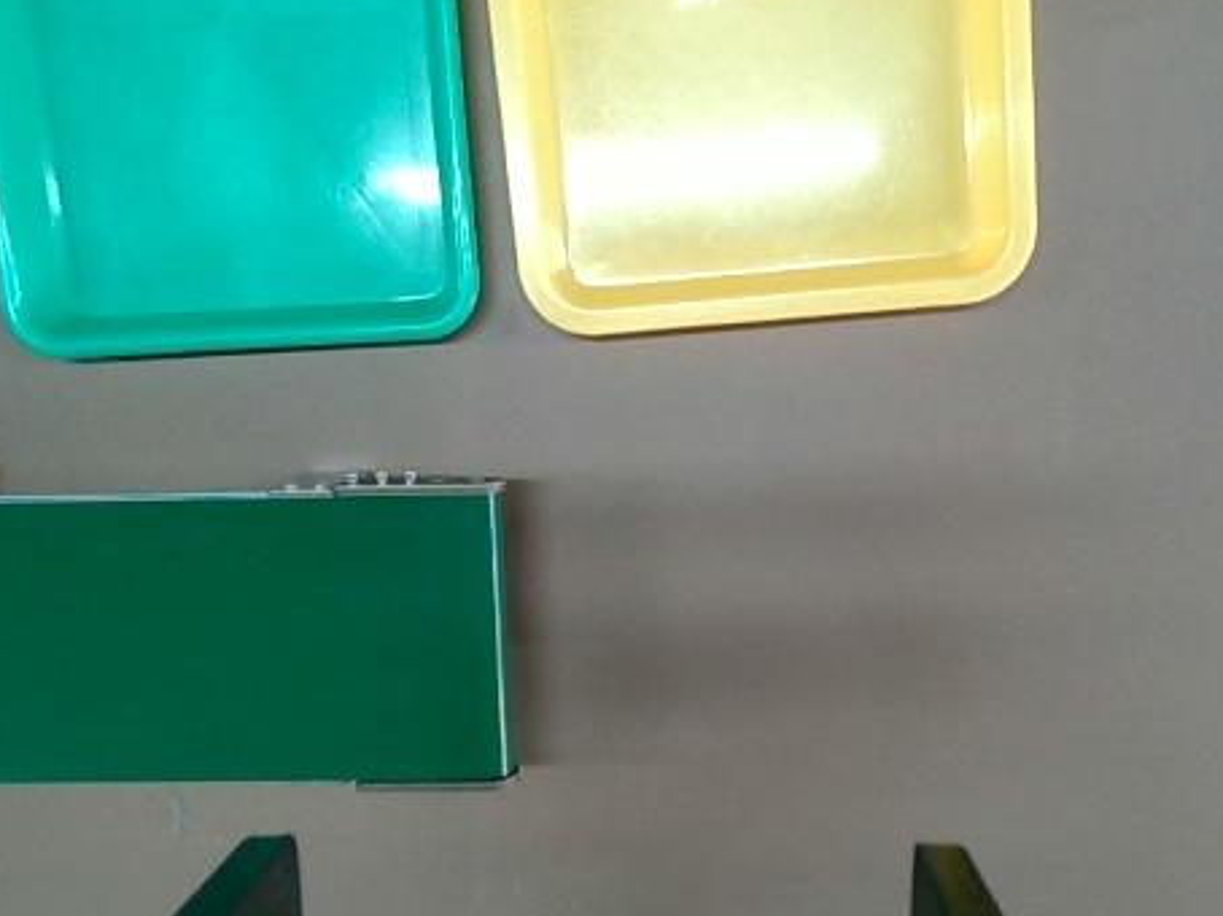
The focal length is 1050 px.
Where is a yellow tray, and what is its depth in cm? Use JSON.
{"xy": [766, 39], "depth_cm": 53.6}
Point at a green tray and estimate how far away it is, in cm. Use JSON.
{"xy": [208, 25], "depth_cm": 53.9}
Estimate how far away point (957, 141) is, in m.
0.544
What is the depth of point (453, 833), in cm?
61.3
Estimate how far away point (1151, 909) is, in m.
0.616
